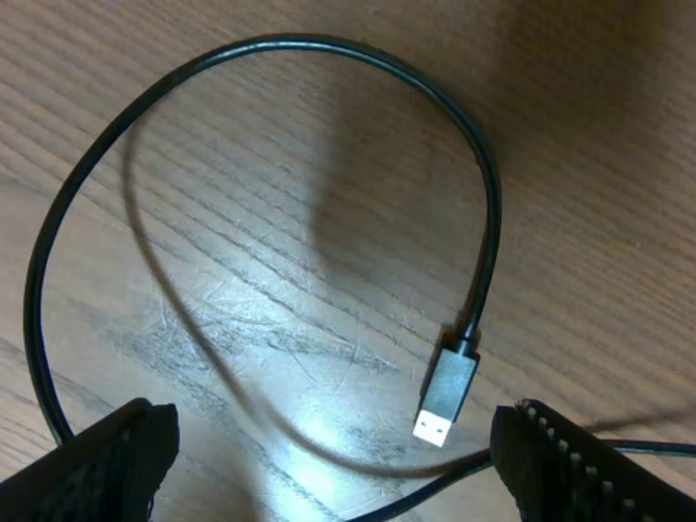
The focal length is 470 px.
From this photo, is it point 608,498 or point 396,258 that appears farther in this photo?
point 396,258

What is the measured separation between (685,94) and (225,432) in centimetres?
20.4

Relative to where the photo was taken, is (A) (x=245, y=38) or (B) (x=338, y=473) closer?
(A) (x=245, y=38)

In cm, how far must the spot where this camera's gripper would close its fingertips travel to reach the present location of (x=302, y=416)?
9.6

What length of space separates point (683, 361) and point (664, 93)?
9.5 cm

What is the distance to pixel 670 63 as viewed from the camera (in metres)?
0.15

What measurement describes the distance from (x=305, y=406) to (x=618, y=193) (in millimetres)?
137

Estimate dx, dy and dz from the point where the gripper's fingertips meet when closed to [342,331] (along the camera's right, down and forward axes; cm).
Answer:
(0.1, -0.8, 8.2)

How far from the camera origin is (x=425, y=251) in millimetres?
169

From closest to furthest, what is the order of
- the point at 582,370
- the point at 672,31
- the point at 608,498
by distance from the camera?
the point at 608,498
the point at 672,31
the point at 582,370

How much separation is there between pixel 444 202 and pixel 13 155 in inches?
6.21

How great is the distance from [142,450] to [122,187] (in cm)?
11.2

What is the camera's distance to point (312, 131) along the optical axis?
0.532 ft

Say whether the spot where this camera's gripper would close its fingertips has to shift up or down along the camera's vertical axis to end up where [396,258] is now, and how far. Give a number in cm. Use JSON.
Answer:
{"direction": "up", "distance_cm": 3.5}

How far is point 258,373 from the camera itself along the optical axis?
18.2 cm

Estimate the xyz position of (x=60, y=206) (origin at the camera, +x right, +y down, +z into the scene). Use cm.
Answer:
(-10.7, -2.0, 17.2)

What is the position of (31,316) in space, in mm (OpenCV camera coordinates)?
(-124, 22, 180)

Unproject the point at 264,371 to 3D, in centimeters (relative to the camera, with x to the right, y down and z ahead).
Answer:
(-3.2, 4.3, 18.2)

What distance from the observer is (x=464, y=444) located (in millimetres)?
184

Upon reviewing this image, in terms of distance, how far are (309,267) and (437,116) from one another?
0.225ft

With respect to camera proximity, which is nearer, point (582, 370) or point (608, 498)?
point (608, 498)

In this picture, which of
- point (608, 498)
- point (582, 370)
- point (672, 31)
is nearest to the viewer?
point (608, 498)

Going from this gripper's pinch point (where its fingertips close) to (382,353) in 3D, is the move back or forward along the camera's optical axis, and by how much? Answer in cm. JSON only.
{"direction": "forward", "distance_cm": 8.3}

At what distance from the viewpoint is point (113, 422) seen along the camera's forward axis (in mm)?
80

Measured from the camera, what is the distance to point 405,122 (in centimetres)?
16.0

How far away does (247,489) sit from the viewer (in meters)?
0.19

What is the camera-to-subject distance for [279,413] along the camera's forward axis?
18.6 centimetres
